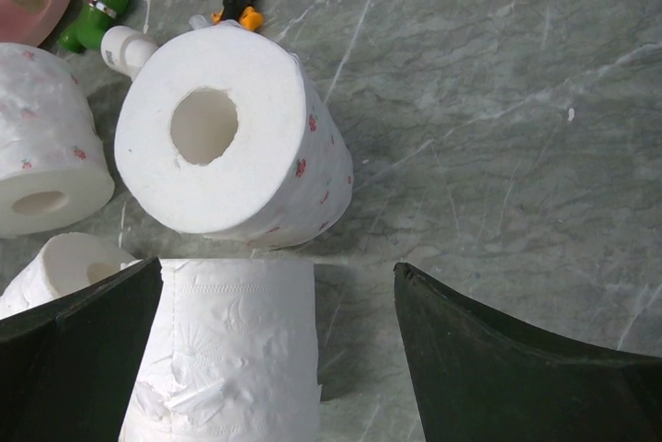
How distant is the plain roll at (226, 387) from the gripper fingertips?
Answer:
7.8 cm
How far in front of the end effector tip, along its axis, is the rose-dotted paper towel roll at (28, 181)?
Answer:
11.9 cm
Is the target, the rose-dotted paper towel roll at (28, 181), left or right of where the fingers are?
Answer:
Left
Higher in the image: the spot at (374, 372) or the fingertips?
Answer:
The fingertips
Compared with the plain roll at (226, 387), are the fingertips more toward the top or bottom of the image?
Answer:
Top
